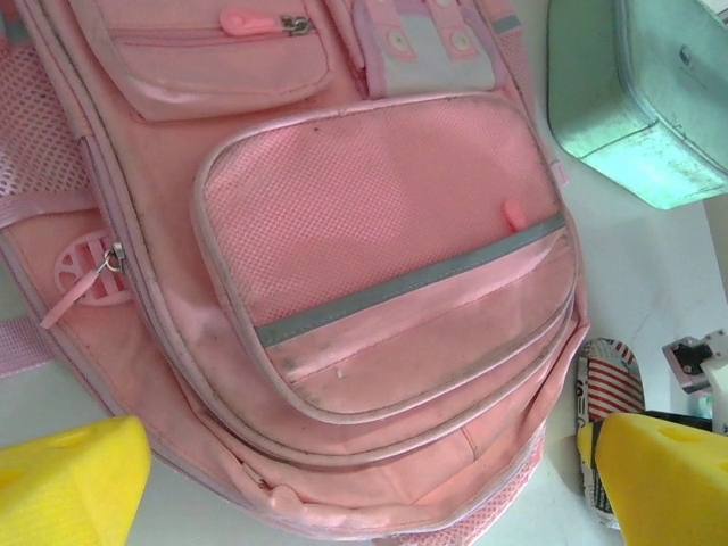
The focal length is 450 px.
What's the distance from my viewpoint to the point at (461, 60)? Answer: That's 28.1 cm.
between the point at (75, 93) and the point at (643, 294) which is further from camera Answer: The point at (643, 294) sits farther back.
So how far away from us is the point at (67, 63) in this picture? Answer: Depth: 18.7 cm.
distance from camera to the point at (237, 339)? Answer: Close to 19.1 cm.
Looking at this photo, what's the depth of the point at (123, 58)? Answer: 19.0 cm or so.
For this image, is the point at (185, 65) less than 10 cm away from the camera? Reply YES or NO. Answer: NO
